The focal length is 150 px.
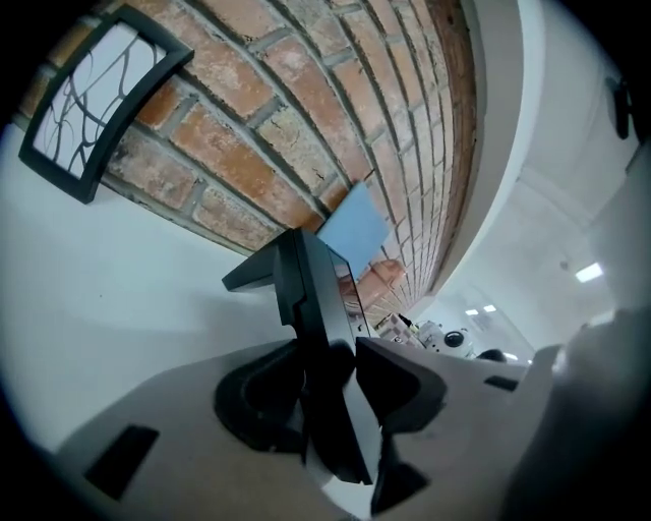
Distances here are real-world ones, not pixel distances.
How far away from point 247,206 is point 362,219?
0.610 ft

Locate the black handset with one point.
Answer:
(319,346)

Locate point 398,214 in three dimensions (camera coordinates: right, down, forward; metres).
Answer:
(0.180, -0.117, 0.354)

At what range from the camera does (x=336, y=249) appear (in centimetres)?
26.0

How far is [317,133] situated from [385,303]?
3.125 feet

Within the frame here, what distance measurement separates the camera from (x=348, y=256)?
28.4 cm

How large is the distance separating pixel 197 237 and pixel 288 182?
13.2 centimetres

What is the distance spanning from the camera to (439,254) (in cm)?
95.2

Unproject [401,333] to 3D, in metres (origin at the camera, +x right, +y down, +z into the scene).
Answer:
(0.663, 0.642, 1.199)

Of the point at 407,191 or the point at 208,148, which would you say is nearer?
the point at 208,148

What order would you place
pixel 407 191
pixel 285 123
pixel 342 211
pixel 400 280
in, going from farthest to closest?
pixel 400 280
pixel 407 191
pixel 342 211
pixel 285 123

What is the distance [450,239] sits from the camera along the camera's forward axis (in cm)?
87.1

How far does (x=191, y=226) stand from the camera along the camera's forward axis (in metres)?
0.145

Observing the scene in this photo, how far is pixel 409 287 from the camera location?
40.67 inches

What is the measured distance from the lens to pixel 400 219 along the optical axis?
374 mm

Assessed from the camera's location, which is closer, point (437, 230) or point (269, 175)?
point (269, 175)

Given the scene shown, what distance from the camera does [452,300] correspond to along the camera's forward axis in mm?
2247

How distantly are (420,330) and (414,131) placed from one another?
5.748 ft
